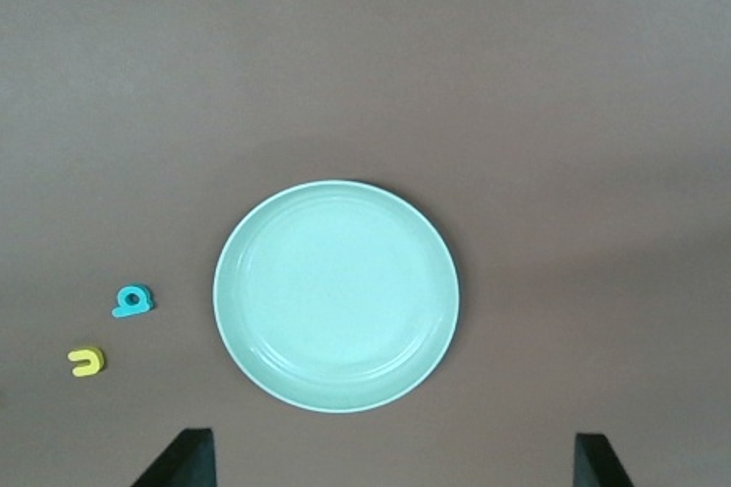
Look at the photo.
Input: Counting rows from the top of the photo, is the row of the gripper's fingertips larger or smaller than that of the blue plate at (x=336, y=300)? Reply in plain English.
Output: The row number is larger for the gripper's fingertips.
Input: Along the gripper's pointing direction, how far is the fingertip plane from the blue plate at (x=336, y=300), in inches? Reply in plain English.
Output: The gripper's remaining advance to be level with the blue plate at (x=336, y=300) is 13.9in.
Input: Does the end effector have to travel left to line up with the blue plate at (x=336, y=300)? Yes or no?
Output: Yes
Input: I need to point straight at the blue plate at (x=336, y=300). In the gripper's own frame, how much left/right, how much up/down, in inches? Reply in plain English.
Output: In gripper coordinates, pointing the fingers straight at the blue plate at (x=336, y=300) calls for a shift of 2.9in left and 1.8in down.
